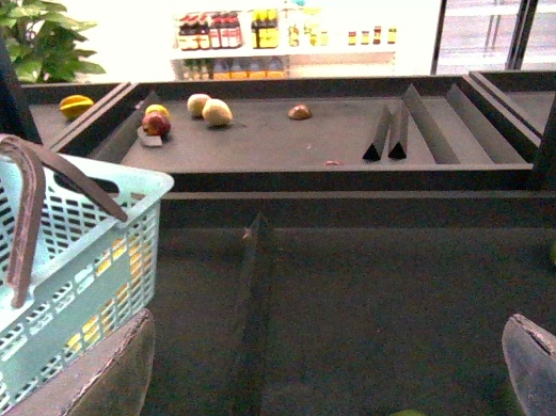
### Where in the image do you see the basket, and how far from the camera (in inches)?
x=60, y=271, 14.8 inches

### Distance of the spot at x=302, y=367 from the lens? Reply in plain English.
The z-distance from the camera to the spot at x=302, y=367 is 22.2 inches.

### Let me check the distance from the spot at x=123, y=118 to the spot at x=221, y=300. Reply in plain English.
The Euclidean distance from the spot at x=123, y=118 to the spot at x=221, y=300 measures 39.7 inches.

